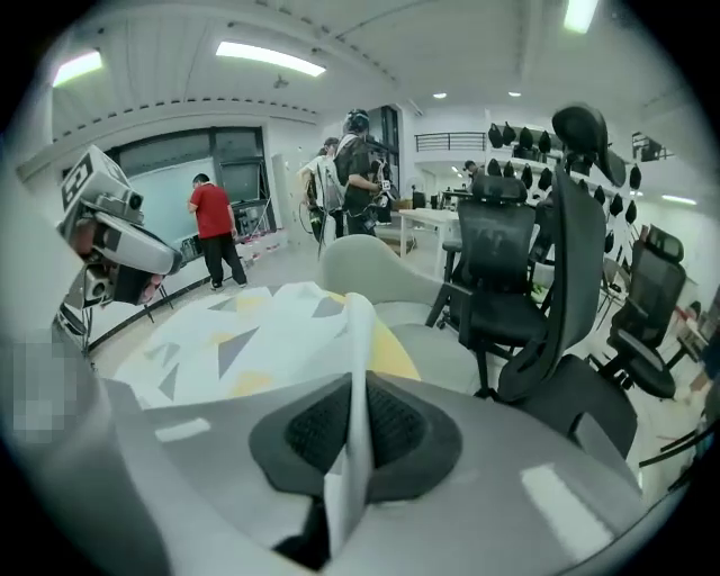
Comparing how far the red shirt seen at (210, 231) and the pale shell chair seen at (371, 264) are from the camera, the farther is the red shirt.
The camera is separated from the spot at pixel (416, 350) by 0.55 m.
The direct distance between the red shirt seen at (210, 231) and the pale shell chair seen at (371, 264) works out to 2.09 m.
